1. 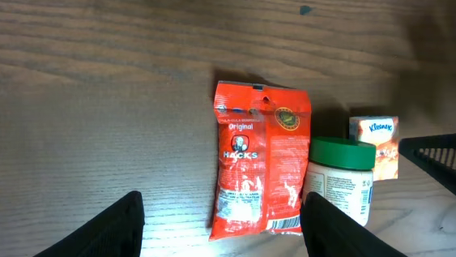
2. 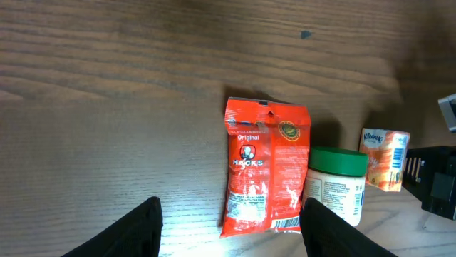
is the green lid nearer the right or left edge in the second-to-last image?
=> right
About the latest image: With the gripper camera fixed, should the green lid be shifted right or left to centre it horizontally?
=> left
